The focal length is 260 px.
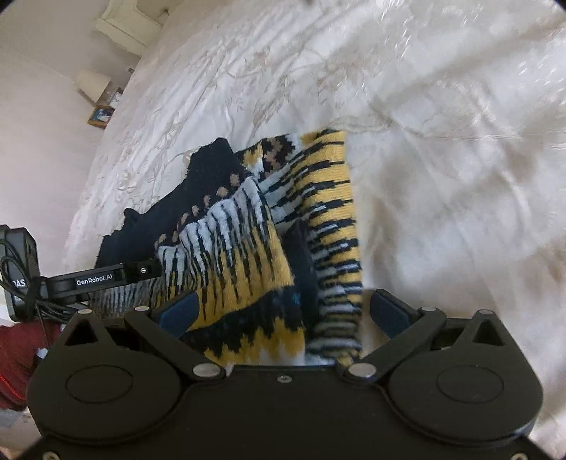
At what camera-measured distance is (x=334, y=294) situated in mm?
130

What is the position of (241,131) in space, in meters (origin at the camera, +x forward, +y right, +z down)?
(0.233, -0.043, -0.095)

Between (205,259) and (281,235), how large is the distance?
0.226 ft

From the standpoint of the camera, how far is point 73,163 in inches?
47.63

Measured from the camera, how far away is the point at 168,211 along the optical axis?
0.267 metres

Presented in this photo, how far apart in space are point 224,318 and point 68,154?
1768mm

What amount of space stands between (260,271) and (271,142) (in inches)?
4.04

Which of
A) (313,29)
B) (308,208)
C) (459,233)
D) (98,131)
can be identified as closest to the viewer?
(459,233)

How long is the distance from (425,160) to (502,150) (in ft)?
0.149

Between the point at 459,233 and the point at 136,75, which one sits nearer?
the point at 459,233

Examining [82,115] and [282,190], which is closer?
[282,190]

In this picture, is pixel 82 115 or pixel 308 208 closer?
pixel 308 208

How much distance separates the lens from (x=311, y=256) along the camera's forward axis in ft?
0.471

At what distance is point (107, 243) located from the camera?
330mm

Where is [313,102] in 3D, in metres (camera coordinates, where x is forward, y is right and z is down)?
(0.186, 0.021, -0.101)

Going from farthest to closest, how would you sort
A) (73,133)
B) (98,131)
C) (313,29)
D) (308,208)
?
(98,131), (73,133), (313,29), (308,208)

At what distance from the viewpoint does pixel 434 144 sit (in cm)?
12.1

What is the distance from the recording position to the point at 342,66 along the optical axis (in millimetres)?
180

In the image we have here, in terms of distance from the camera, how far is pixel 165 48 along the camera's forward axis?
30.92 inches

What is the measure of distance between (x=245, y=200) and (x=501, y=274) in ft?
0.532

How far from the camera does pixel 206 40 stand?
0.478m

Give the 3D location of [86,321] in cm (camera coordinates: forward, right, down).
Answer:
(6.7, -6.9, 3.1)

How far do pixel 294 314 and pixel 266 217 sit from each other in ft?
0.211
